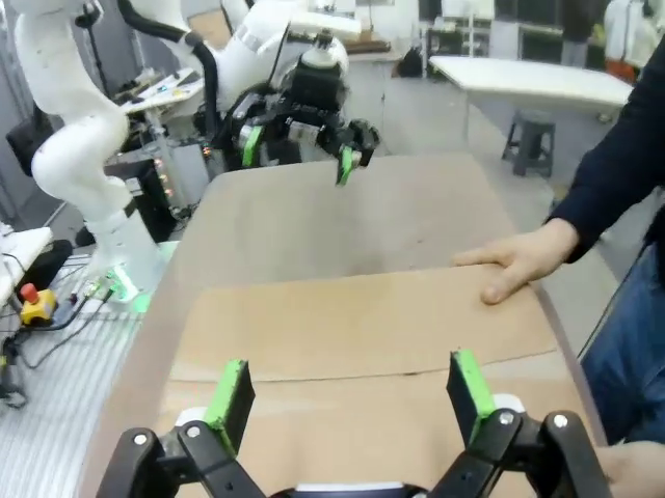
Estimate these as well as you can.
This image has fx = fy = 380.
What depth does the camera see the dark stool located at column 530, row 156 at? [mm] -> 2103 mm
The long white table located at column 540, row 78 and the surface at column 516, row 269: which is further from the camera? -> the long white table located at column 540, row 78
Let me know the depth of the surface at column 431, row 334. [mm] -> 319 mm
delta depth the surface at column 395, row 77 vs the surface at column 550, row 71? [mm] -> 2478 mm
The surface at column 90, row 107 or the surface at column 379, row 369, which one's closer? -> the surface at column 379, row 369
